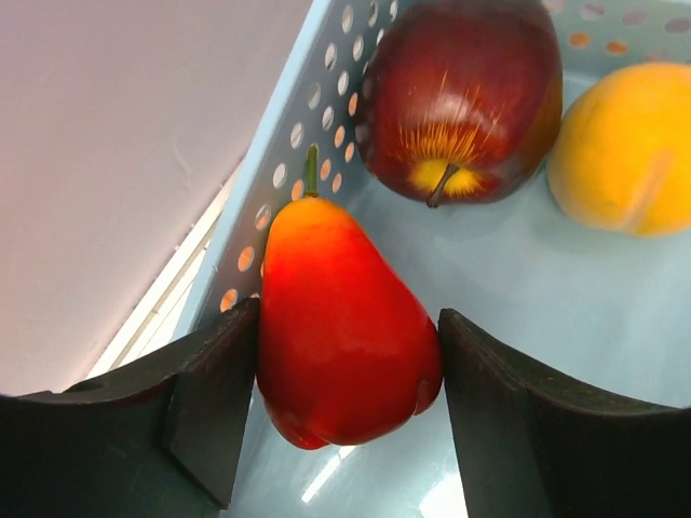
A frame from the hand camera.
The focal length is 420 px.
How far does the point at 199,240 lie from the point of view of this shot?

Approx. 10.2 in.

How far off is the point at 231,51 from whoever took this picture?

Approx. 8.3 in.

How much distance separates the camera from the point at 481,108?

Approx. 5.1 in.

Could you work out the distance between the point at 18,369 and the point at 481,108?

Approx. 10.2 in.

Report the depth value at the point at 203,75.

Approx. 8.2 in.

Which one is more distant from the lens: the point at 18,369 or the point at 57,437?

The point at 18,369.

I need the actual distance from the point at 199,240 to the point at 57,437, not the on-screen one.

Approx. 8.7 in.

